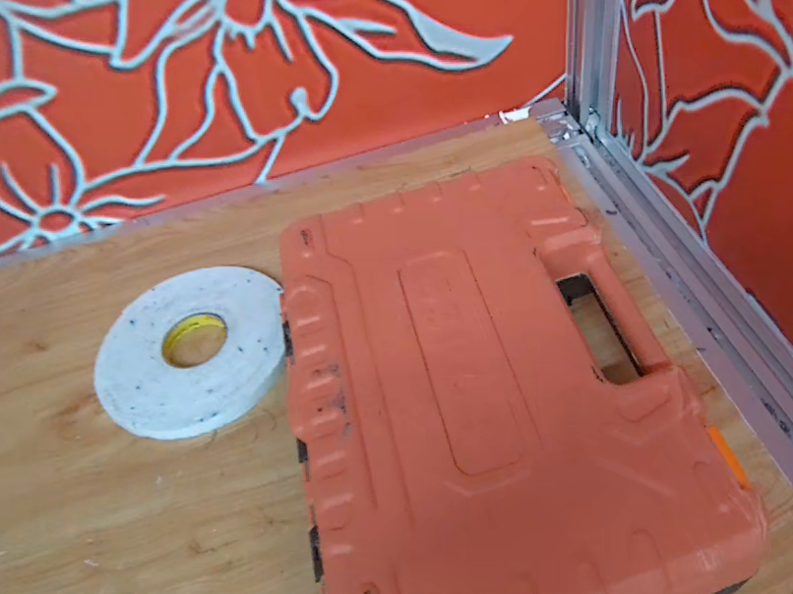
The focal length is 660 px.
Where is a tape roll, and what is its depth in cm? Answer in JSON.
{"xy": [166, 402], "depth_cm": 39.8}
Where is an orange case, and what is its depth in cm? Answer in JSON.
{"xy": [534, 504], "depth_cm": 29.1}
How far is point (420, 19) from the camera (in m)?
0.56
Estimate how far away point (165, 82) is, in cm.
52.1
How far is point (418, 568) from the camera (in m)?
0.28
